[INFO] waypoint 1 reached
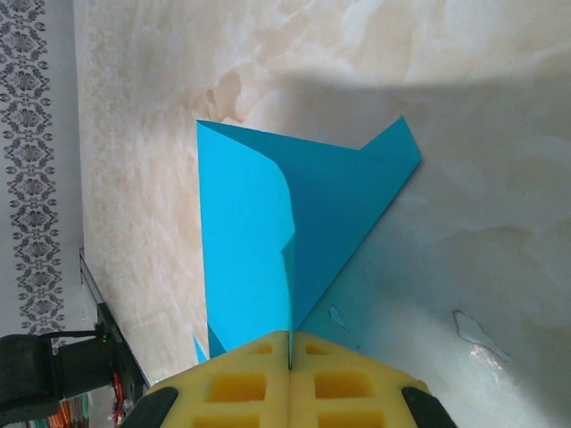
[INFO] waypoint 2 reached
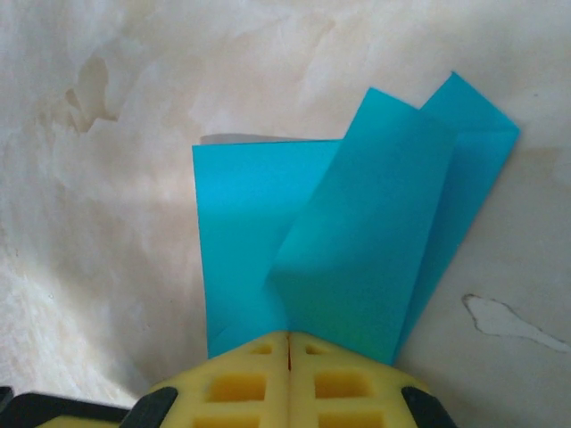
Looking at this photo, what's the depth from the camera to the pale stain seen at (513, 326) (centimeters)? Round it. 6
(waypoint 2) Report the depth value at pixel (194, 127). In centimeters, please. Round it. 11
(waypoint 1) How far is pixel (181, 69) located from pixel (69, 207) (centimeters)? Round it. 54
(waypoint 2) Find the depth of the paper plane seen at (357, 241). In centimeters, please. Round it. 8
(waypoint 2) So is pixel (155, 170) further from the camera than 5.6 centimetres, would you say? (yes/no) yes
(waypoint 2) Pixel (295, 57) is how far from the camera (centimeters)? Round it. 8
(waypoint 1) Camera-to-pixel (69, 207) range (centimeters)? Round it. 65
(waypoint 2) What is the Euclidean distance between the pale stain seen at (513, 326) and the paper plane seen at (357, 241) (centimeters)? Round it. 3
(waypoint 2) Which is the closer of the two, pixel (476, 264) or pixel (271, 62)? pixel (476, 264)
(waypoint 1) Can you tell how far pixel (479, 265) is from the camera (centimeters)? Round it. 9
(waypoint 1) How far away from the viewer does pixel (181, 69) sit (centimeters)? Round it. 23
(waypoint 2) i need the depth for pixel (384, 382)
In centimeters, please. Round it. 7
